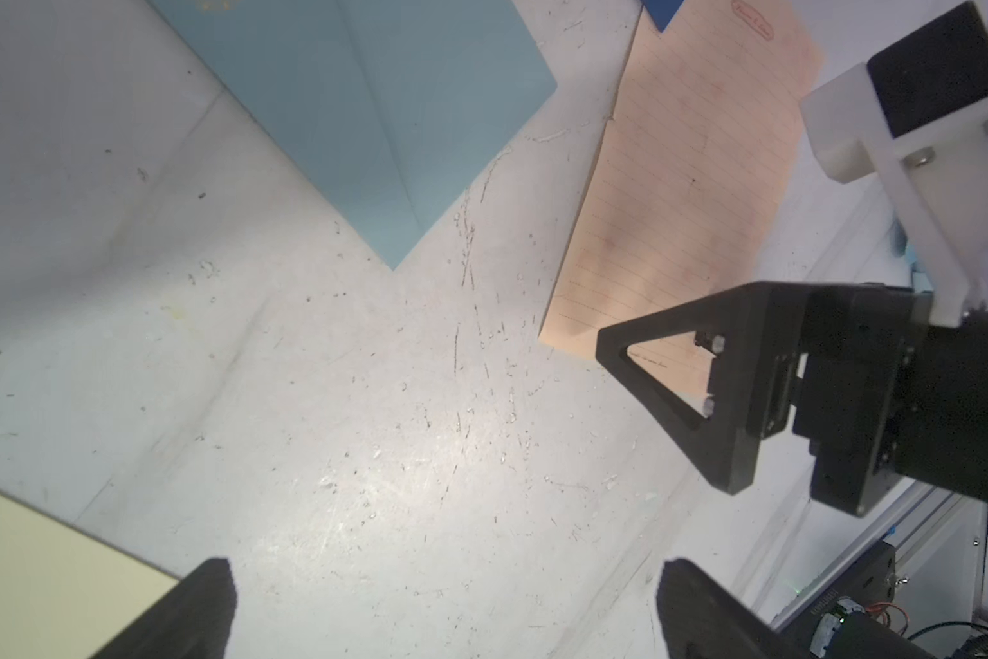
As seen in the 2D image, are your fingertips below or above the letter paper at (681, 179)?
below

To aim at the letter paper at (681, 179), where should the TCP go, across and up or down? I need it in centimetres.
12.6 right / 5.4 up

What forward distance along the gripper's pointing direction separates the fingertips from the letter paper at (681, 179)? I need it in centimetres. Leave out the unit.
18.7

